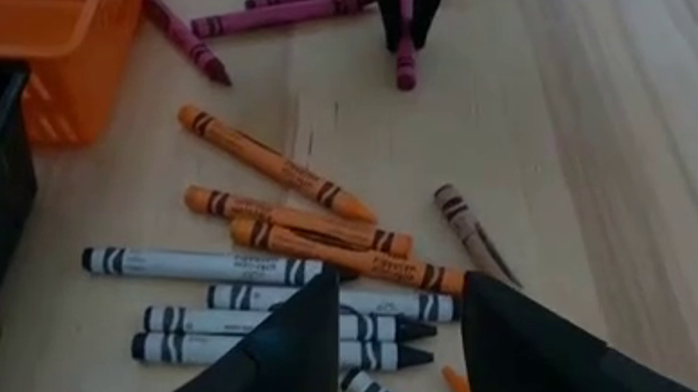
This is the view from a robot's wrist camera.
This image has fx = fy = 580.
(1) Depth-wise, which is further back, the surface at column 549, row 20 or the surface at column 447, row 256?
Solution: I think the surface at column 549, row 20.
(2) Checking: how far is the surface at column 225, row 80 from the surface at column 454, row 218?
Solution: About 11.4cm.
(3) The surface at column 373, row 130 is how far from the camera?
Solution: Around 24.3cm.
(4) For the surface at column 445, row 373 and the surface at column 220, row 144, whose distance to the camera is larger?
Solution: the surface at column 220, row 144
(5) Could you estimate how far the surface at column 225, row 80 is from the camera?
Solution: Approximately 25.1cm.
